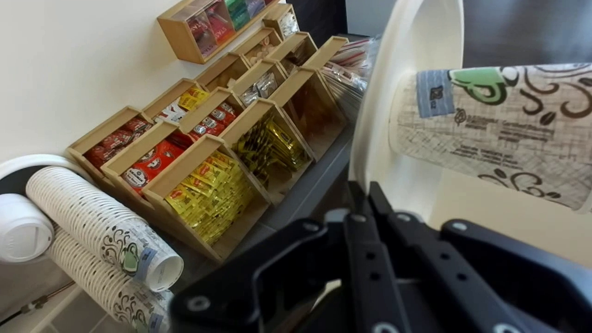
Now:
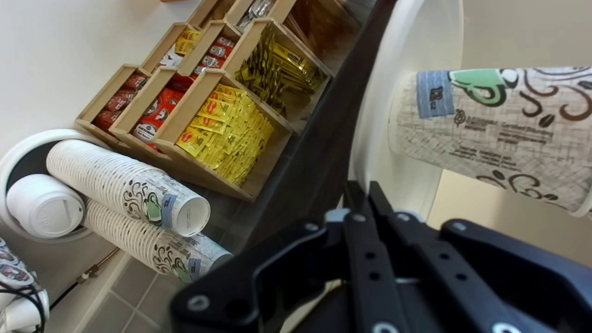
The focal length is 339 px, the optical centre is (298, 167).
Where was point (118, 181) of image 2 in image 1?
[101, 224]
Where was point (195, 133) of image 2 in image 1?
[185, 192]
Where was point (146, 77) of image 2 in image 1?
[147, 123]
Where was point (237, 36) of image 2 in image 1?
[239, 106]
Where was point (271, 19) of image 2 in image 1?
[273, 102]
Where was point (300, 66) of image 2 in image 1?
[289, 146]
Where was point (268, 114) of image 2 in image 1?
[252, 185]
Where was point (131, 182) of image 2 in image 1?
[114, 228]
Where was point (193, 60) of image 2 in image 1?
[194, 119]
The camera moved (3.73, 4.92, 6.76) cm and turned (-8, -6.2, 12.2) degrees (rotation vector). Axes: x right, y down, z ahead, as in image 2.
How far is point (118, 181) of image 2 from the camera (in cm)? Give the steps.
In image 1: (101, 224)
Lens distortion: small
With the camera's turn undone = (101, 224) rotated by (8, 6.2, -12.2) degrees = (161, 208)
Parallax in x = 161 - 118 = 43 px
Pixels from centre = 161 - 298 = -137 px
Depth = (focal length · move right - pixels from centre · move ahead) / parallax = (339 · 3.73 - (-137) · 6.76) / 43 = (1264.47 - (-926.12)) / 43 = 2190.59 / 43 = 50.9 cm
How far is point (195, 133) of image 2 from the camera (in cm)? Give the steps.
In image 1: (185, 192)
Lens distortion: small
With the camera's turn undone = (185, 192) rotated by (8, 6.2, -12.2) degrees = (227, 164)
Parallax in x = 227 - 195 = 32 px
Pixels from centre = 227 - 298 = -71 px
Depth = (focal length · move right - pixels from centre · move ahead) / parallax = (339 · 3.73 - (-71) · 6.76) / 32 = (1264.47 - (-479.96)) / 32 = 1744.43 / 32 = 54.5 cm
